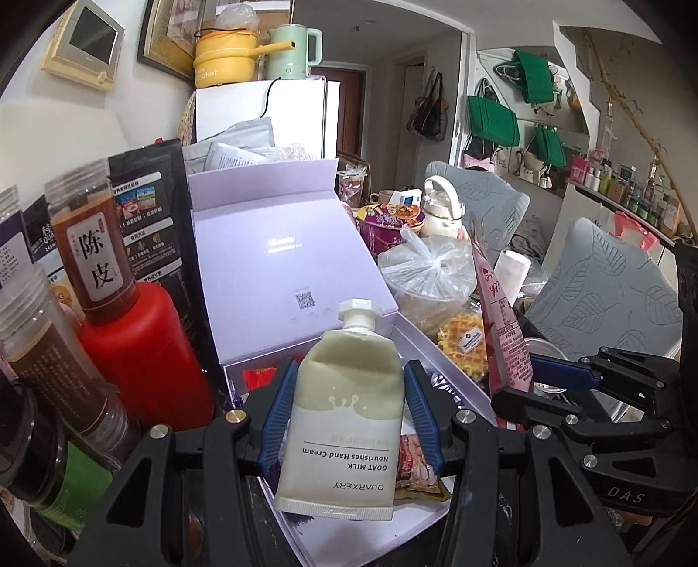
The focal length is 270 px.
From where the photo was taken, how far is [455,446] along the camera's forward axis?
6.8 centimetres

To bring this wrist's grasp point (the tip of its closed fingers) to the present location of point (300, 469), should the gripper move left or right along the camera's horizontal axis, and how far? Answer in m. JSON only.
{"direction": "left", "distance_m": 0.018}

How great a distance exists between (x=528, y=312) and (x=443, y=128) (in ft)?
5.752

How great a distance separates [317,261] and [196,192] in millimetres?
193

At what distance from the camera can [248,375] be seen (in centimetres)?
22.3

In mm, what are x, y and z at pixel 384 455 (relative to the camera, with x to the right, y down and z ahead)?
(15, 65, 95)

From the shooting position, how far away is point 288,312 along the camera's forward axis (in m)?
0.291

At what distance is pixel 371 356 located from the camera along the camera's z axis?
0.366 feet

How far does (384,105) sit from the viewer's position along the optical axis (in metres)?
2.665

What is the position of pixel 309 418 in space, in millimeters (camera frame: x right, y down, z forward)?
(-15, 50, 100)

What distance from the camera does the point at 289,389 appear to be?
10.2 centimetres

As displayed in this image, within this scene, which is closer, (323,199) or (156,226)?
(156,226)

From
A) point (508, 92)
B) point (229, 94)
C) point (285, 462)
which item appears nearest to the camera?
point (285, 462)

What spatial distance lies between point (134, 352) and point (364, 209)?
0.480m

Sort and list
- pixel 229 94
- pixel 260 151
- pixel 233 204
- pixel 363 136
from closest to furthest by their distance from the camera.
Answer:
pixel 233 204, pixel 260 151, pixel 229 94, pixel 363 136

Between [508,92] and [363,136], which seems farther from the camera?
[363,136]

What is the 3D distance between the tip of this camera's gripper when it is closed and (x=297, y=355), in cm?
16.5

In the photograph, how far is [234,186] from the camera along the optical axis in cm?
32.5

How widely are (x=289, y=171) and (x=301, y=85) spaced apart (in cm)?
64.3

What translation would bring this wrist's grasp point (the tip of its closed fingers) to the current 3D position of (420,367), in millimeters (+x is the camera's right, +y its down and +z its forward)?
(32, -4, -21)

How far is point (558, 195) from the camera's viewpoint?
1472 millimetres

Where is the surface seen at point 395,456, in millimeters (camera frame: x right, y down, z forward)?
(20, 67, 96)

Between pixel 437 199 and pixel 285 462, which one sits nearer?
pixel 285 462

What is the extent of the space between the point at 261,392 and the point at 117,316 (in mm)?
156

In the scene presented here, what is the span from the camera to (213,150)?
0.412 metres

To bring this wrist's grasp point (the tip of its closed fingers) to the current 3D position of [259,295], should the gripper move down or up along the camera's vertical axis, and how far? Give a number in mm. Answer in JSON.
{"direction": "up", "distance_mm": 35}

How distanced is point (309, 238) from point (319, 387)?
0.886ft
